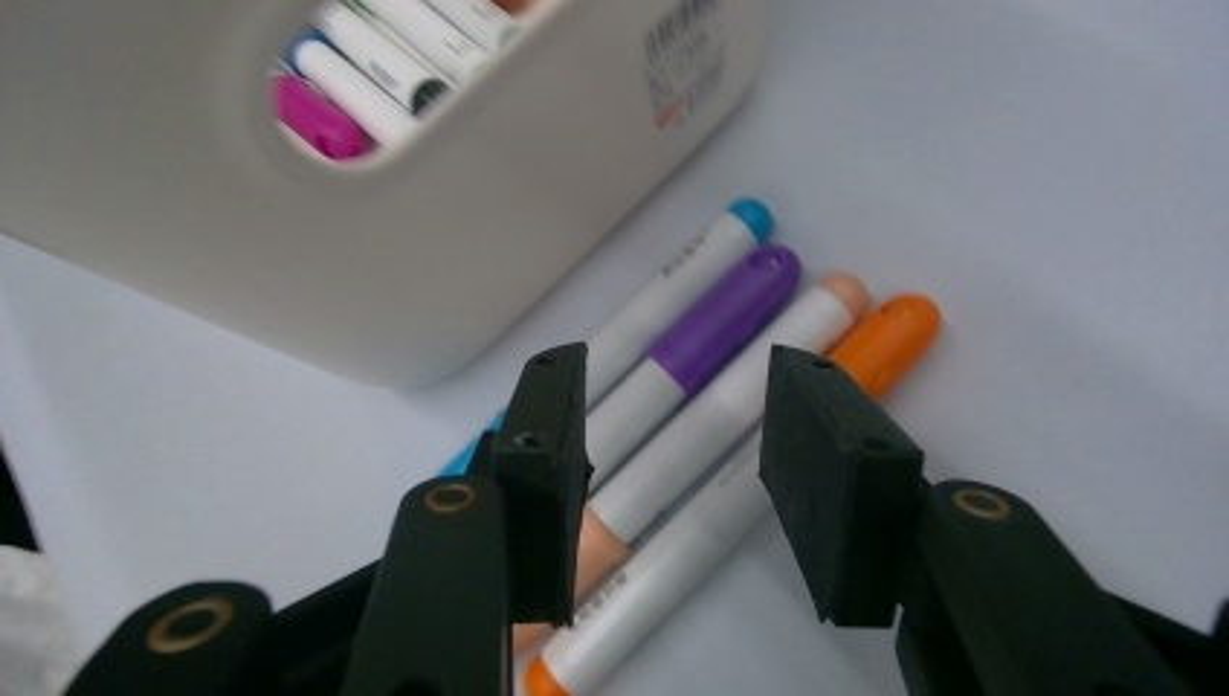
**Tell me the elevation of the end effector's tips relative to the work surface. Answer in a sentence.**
The drop is 2.4 in.

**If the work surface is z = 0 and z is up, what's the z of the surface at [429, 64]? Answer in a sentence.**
It's 0.8 in up.

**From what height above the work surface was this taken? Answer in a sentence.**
It's 6.6 in up.

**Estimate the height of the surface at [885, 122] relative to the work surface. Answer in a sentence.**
Its height is 0.0 in.

